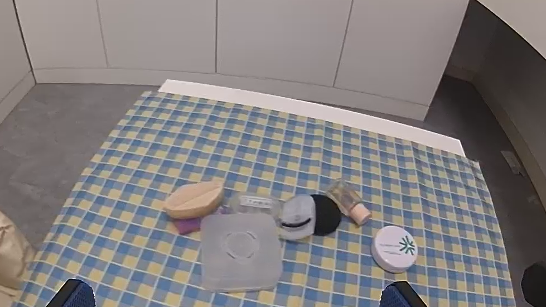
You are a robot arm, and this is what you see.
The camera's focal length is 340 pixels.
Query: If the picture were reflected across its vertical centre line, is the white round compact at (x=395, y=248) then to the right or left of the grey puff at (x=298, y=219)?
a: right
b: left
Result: b: left
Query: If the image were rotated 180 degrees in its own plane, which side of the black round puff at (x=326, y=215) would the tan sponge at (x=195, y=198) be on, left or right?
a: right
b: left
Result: a: right
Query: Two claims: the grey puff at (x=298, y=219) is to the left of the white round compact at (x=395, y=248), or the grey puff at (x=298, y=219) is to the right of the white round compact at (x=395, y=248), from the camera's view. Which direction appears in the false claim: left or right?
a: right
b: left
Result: a: right
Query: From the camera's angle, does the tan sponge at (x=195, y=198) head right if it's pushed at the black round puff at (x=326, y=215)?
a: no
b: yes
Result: b: yes
